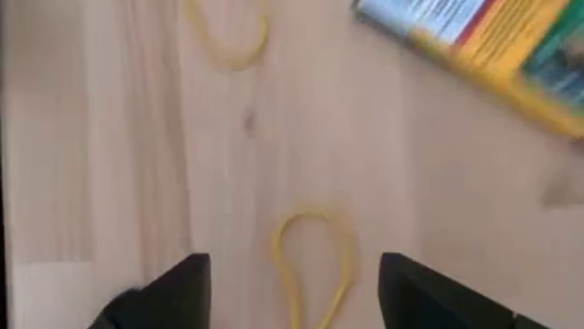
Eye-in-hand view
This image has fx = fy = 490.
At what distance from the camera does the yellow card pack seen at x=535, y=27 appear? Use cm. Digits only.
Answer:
19.0
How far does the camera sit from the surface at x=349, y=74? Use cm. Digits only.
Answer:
20.7
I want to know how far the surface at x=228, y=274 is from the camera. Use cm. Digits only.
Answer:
20.4
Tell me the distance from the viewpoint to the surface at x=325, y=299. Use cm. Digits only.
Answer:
19.8
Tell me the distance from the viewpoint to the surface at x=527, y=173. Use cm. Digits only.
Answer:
19.4
